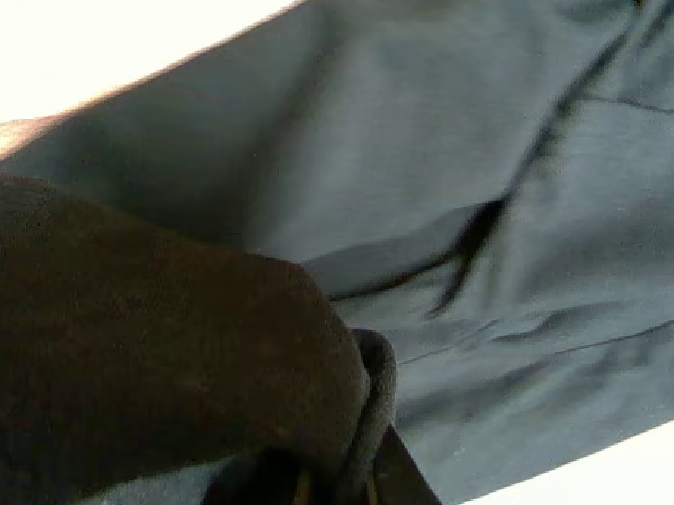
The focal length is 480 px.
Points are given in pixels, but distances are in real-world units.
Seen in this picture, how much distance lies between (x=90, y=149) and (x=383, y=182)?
9.3 centimetres

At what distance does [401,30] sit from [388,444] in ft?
0.394

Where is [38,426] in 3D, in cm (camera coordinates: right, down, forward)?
(-6.2, 3.6, 9.9)

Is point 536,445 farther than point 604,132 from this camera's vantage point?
Yes

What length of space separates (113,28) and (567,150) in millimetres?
149

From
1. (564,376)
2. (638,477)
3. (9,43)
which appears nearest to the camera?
(9,43)

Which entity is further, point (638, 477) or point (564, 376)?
point (638, 477)

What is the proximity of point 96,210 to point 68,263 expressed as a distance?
2.2 cm

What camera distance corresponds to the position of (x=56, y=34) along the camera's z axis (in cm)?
14.4

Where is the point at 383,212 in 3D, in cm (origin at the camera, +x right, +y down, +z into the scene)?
(1.6, -1.4, 16.0)

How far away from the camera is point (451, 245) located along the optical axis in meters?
0.170

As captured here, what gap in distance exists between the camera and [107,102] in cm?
15.0

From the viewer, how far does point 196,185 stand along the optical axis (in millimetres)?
153

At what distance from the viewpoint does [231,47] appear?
153 millimetres

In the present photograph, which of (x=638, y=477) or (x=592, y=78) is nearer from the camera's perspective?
(x=592, y=78)

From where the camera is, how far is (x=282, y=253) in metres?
0.160

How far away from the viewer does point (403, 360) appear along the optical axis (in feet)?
0.582

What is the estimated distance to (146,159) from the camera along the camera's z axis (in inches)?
5.91

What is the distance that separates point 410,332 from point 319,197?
2.32 inches

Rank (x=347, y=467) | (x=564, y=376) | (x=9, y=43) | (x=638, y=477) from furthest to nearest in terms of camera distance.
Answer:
1. (x=638, y=477)
2. (x=564, y=376)
3. (x=9, y=43)
4. (x=347, y=467)

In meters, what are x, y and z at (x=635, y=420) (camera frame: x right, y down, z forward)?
(0.135, 0.076, 0.214)

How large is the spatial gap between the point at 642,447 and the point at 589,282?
13.0cm

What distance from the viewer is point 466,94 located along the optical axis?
14.7 cm
